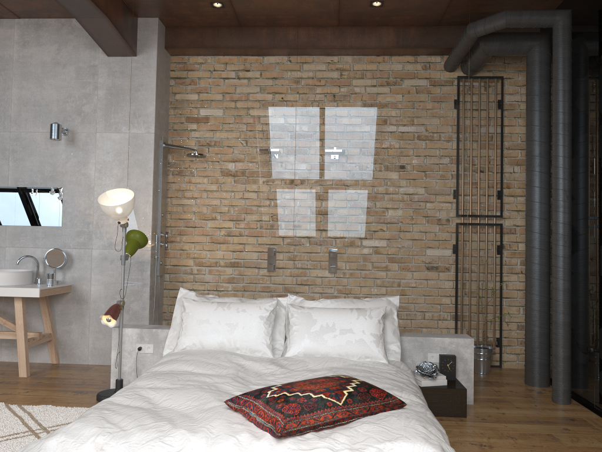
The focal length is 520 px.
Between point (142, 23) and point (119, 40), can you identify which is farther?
point (119, 40)

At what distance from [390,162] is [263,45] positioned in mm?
1445

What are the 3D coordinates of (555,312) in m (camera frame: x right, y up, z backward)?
(1.98, -0.67, -4.06)

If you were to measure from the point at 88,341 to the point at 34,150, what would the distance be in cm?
193

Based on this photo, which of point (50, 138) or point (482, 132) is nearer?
point (50, 138)

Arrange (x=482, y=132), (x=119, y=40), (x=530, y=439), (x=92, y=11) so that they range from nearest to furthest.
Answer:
(x=530, y=439), (x=92, y=11), (x=119, y=40), (x=482, y=132)

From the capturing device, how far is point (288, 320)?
155 inches

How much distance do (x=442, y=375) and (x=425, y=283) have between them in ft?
2.52

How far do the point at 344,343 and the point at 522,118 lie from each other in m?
3.18

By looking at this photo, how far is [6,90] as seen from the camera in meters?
5.14

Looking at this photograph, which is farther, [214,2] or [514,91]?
[514,91]

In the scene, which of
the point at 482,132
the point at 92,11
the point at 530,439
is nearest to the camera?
the point at 530,439

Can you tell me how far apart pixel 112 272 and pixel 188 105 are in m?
1.81

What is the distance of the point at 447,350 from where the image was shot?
13.1 feet

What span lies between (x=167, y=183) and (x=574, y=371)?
3.67 meters

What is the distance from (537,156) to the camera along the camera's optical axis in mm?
4562

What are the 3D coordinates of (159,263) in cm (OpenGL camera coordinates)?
(-118, -32, -434)

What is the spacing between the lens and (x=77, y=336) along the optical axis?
16.4 ft

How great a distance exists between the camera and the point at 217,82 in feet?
14.3

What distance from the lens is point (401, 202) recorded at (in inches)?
167

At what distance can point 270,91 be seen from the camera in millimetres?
4347

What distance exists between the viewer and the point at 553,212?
4.11 m

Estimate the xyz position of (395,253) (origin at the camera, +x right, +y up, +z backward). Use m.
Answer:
(0.77, -0.22, -4.23)
